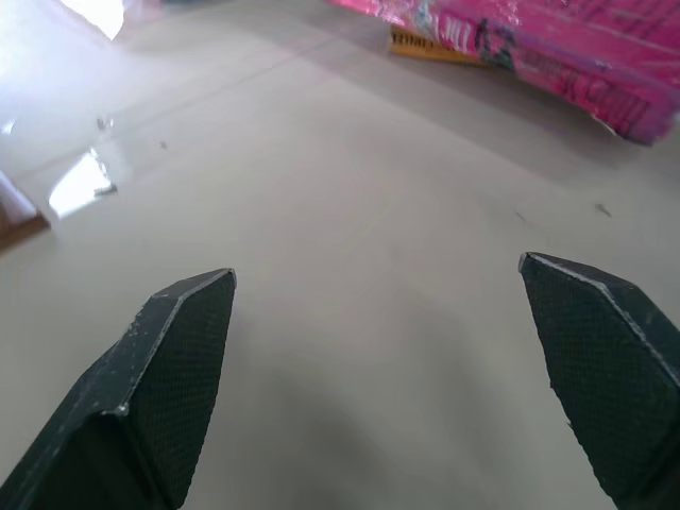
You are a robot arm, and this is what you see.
Is it the surface at (547, 279) or the surface at (165, 17) that's closer to the camera?

the surface at (547, 279)

